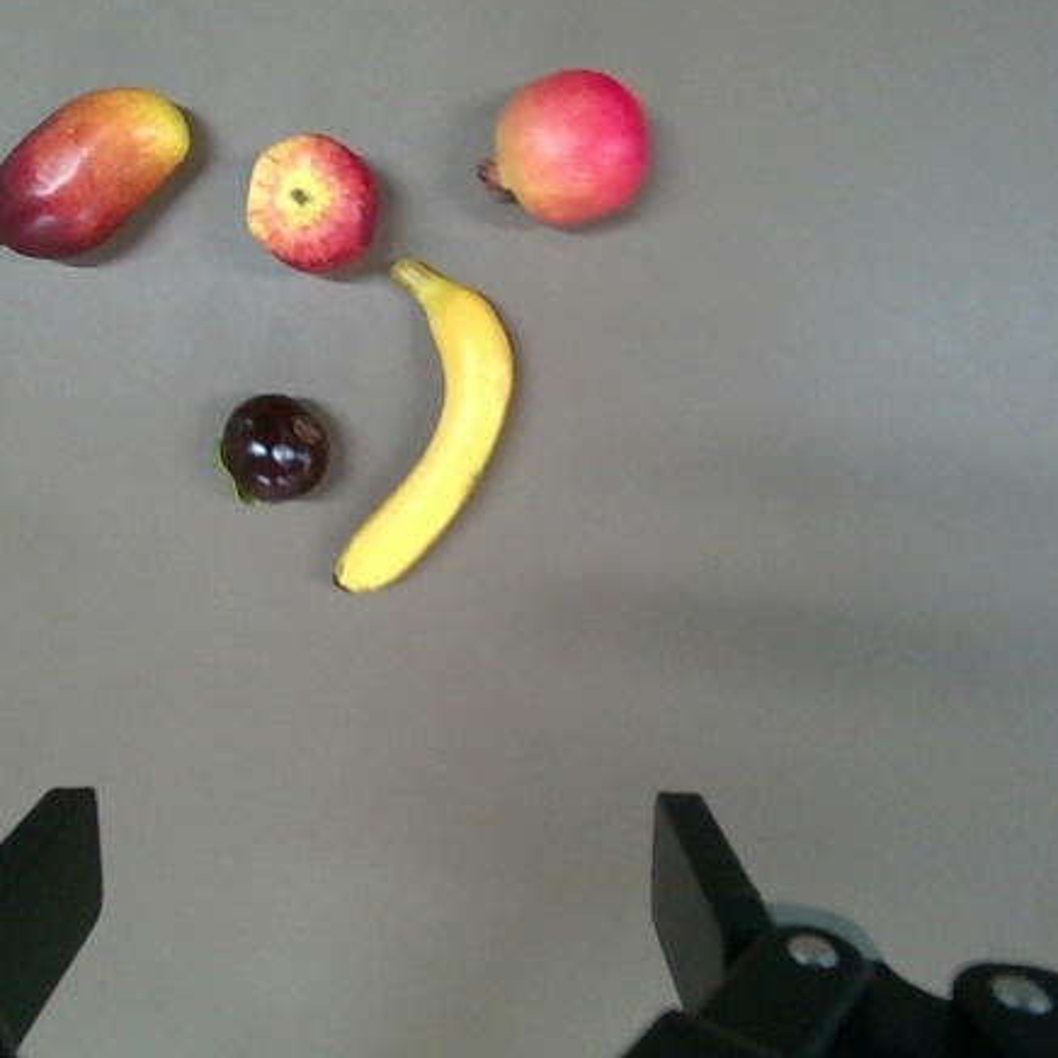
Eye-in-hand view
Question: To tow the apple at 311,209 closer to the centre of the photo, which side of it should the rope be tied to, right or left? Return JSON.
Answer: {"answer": "right"}

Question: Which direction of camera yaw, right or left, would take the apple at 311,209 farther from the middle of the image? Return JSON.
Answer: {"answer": "right"}

